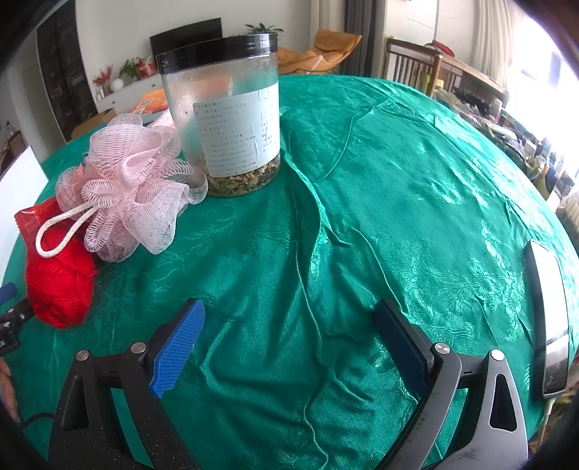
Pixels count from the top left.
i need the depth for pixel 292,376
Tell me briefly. 0.091 m or so.
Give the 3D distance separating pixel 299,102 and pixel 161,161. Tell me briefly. ~0.256 m
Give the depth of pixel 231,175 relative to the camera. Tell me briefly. 0.151 m, roughly.
